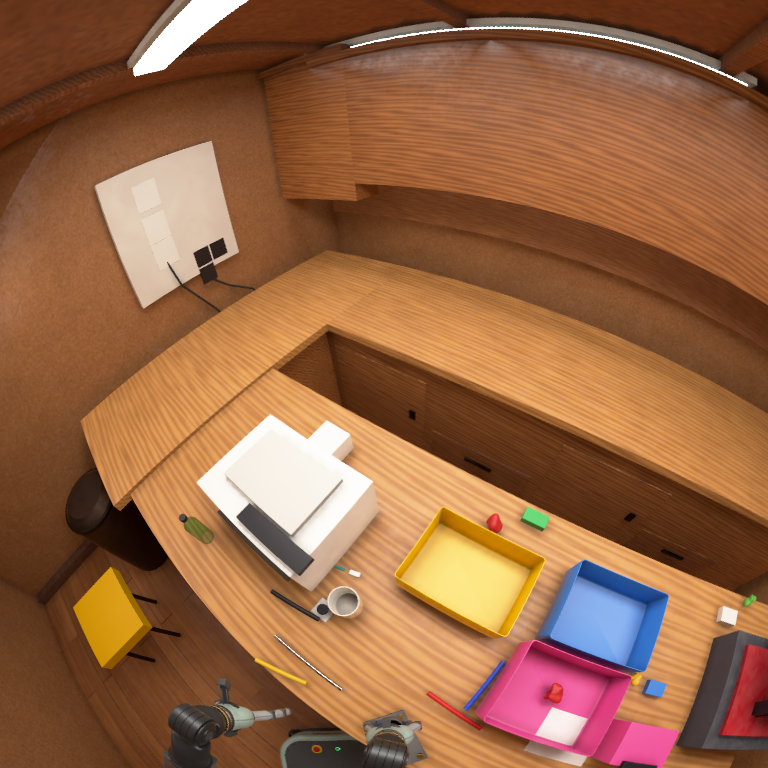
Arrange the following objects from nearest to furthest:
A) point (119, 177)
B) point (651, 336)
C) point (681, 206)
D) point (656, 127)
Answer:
point (656, 127) < point (681, 206) < point (119, 177) < point (651, 336)

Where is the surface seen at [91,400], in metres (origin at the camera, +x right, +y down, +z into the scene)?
(-1.909, 0.108, 1.576)

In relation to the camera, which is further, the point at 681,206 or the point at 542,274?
the point at 542,274

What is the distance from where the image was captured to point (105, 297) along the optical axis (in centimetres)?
146.3

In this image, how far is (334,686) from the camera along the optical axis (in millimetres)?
654

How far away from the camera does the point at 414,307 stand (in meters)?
1.931

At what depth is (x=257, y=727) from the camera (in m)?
1.012

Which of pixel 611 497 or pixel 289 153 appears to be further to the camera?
pixel 289 153

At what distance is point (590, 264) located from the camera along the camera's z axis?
1680mm

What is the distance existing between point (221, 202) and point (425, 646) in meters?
2.550

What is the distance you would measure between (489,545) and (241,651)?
160.8 centimetres

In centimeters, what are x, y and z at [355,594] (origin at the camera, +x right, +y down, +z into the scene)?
(-8.5, 62.7, 85.1)

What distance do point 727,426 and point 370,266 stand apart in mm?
2595

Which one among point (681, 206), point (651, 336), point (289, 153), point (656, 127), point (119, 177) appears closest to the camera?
point (656, 127)

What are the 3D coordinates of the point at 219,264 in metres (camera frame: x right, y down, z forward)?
(-1.182, -0.858, 2.082)

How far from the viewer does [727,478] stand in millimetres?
901

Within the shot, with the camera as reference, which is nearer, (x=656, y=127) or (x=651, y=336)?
(x=656, y=127)

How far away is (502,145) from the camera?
1.200 m

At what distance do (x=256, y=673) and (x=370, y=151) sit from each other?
3062 millimetres

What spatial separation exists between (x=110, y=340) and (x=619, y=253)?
10.360 feet

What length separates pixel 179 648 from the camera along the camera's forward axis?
1.306 m

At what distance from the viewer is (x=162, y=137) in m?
1.289

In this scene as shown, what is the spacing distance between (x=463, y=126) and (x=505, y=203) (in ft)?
2.216
